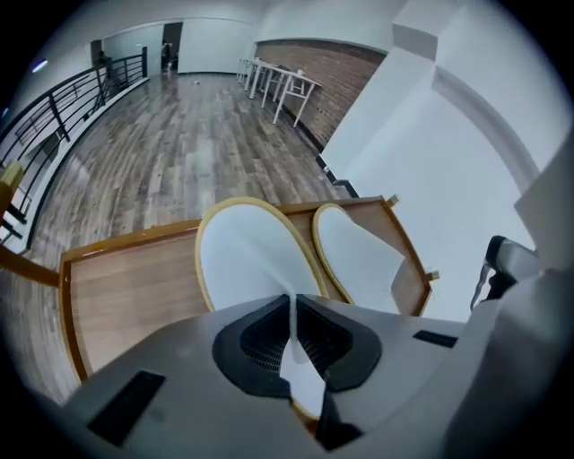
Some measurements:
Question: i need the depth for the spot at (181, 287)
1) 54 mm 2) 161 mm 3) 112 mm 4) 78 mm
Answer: 3)

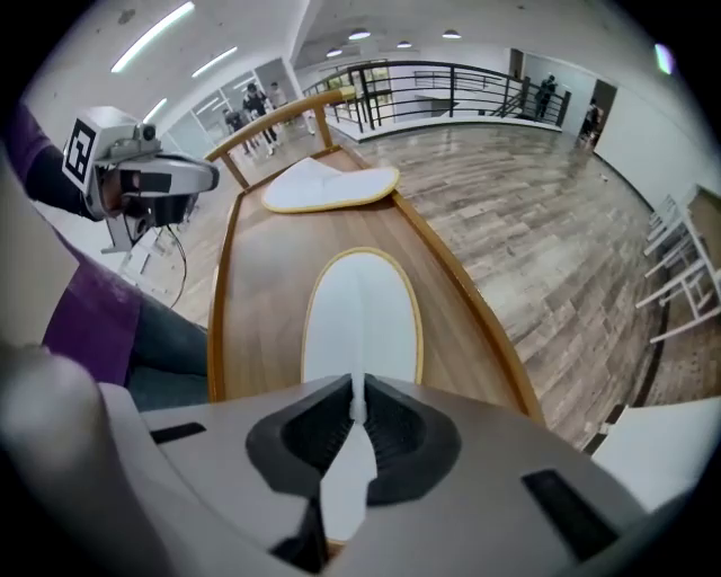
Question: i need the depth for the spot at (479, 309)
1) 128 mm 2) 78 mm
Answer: 1)

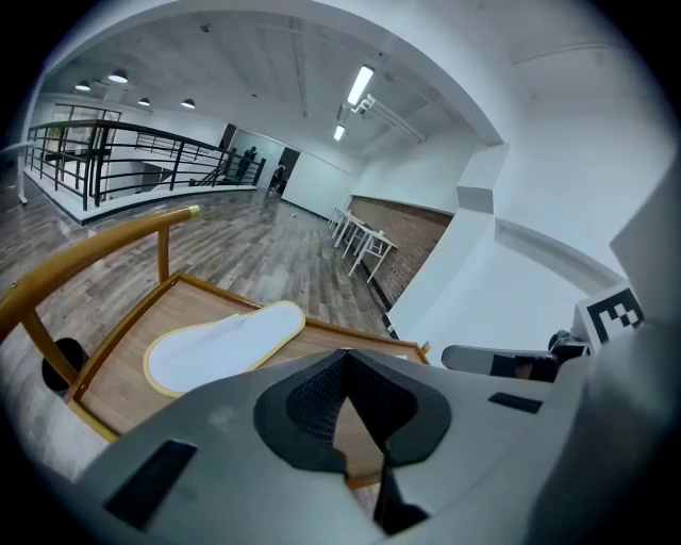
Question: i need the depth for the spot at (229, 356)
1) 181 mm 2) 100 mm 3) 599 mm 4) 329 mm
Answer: 1)

